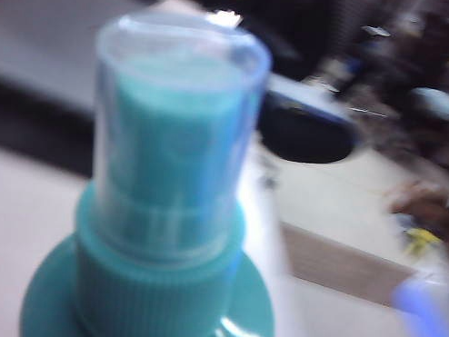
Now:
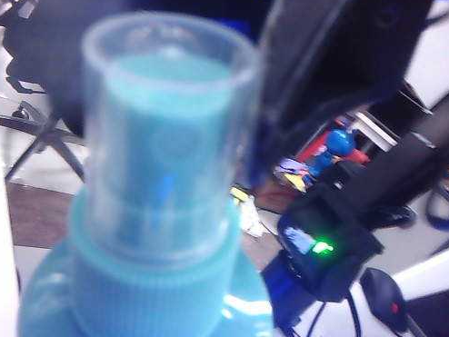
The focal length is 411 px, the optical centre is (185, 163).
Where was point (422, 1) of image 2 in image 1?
moved
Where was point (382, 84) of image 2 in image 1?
moved
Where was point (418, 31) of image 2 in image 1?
moved
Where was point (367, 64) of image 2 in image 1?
out of view
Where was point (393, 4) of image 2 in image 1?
out of view
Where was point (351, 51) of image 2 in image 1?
out of view
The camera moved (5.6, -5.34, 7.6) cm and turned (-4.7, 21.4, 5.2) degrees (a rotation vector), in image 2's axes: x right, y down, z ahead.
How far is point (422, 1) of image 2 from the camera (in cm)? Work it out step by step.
In image 1: it moved, so can't triangulate
Estimated depth ≈ 10.1 cm
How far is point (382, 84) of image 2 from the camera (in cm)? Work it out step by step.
In image 1: it moved, so can't triangulate
Estimated depth ≈ 11.1 cm
